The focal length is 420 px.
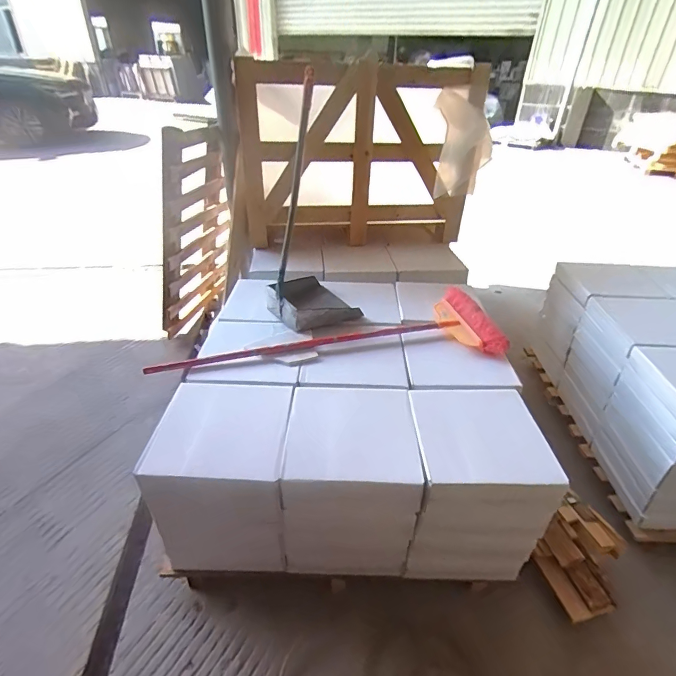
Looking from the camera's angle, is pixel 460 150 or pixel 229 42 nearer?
pixel 460 150

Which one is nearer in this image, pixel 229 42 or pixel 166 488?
pixel 166 488

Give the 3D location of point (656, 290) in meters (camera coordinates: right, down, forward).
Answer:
(1.299, -0.195, 1.697)

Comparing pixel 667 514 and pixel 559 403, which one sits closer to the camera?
pixel 667 514

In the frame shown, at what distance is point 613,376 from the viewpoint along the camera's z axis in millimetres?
1478

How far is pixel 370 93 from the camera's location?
172.8 centimetres

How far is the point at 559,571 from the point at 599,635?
17.1 cm

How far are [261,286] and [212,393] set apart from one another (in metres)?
0.560

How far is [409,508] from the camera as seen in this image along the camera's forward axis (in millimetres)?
981

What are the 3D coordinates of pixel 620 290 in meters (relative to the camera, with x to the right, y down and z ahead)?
(1.172, -0.197, 1.721)

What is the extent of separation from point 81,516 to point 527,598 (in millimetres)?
1468

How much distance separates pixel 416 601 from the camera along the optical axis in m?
1.220

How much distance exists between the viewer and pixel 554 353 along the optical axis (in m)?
1.969

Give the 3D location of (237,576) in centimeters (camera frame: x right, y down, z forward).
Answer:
(-30.5, 72.0, 125.6)

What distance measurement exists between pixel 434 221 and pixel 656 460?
4.548ft

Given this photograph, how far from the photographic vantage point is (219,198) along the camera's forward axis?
231.0 centimetres

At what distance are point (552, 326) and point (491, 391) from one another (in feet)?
3.475

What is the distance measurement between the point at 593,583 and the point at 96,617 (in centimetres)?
141.6

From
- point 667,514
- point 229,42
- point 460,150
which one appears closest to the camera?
point 667,514

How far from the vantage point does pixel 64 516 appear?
4.789 ft

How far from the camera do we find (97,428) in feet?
6.064

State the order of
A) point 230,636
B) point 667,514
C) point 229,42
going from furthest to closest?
point 229,42, point 667,514, point 230,636

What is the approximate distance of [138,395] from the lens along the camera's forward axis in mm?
2010
